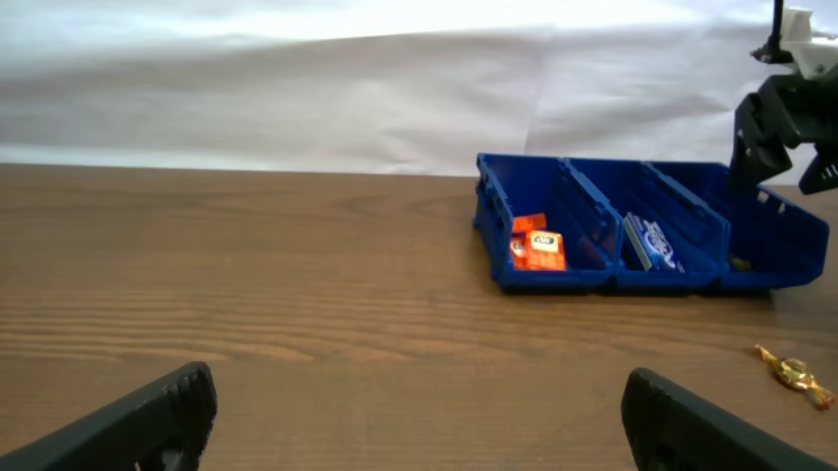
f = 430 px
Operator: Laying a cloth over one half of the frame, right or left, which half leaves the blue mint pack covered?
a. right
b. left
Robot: a. right
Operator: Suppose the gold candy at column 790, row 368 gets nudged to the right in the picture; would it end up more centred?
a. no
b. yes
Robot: a. no
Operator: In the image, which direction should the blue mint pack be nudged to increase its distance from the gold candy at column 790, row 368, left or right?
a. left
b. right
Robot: a. left
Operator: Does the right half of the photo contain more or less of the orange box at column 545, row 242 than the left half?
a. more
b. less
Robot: a. more
